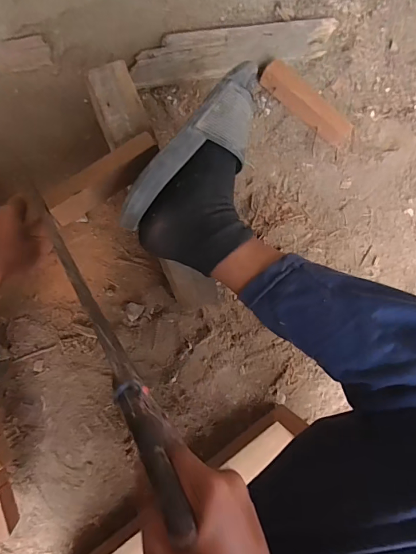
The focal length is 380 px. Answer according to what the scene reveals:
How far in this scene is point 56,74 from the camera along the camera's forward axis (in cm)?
60.6

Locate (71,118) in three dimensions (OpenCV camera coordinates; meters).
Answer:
(-0.217, -0.253, 0.614)

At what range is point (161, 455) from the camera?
0.268 m

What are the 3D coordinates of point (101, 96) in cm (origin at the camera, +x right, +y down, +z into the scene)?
(-14.2, -24.0, 51.0)

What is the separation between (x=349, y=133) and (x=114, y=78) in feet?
1.340

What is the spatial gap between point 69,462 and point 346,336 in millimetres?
438

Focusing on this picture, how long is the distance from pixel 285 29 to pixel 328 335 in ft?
1.759

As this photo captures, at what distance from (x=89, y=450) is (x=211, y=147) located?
1.523 feet

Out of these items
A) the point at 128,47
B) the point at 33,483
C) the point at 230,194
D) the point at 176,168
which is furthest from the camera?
the point at 128,47

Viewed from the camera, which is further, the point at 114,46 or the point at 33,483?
the point at 114,46

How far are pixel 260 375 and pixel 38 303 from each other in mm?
362

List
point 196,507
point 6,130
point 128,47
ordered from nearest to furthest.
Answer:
point 196,507 < point 6,130 < point 128,47

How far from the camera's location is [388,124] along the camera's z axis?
693 mm

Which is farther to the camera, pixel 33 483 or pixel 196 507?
pixel 33 483

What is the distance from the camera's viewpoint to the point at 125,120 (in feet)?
1.680

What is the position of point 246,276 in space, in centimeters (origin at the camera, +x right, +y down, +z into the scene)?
(4.4, -0.1, 44.2)

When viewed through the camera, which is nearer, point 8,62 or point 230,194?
point 230,194

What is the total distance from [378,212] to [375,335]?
38.3cm

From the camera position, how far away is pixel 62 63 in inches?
23.86

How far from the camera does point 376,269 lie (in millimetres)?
668

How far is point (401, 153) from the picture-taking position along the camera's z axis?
2.301 feet

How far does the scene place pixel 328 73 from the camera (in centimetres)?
67.6

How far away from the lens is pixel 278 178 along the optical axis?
0.660 meters
